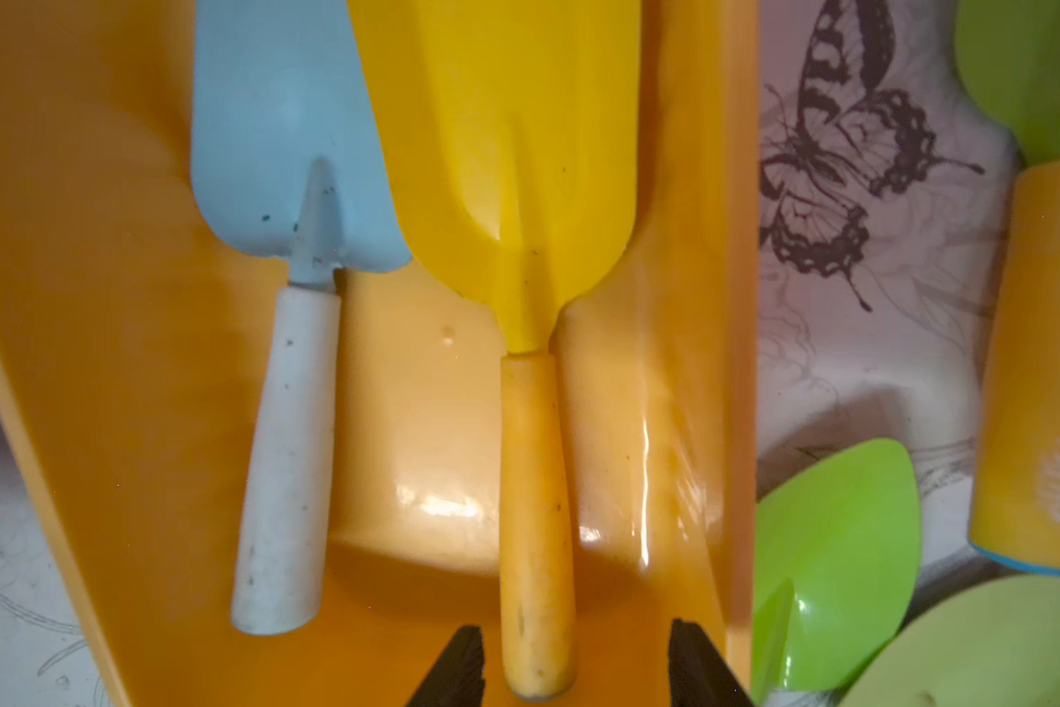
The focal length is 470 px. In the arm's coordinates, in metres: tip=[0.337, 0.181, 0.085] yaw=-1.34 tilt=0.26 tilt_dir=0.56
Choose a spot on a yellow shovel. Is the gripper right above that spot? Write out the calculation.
Yellow shovel: pixel (498, 62)
Where the gripper would land: (598, 493)
Offset right in the picture ~ -0.023 m
Offset up in the picture ~ 0.116 m
Picture right, in the arm's axes = (cos(yaw), sin(yaw)) = (cos(-1.34), sin(-1.34)) = (0.229, -0.973)
Picture up, in the arm's axes = (-sin(yaw), cos(yaw)) = (0.973, 0.229)
Move = offset right * picture right + offset up * picture up = -0.023 * (0.229, -0.973) + 0.116 * (0.973, 0.229) = (0.108, 0.049) m
New position = tip + move = (0.337, 0.181) + (0.108, 0.049) = (0.445, 0.230) m
Length of the move = sqrt(0.108**2 + 0.049**2) = 0.119 m
Lined up (within 0.02 m)? 0.119 >= 0.02, so no
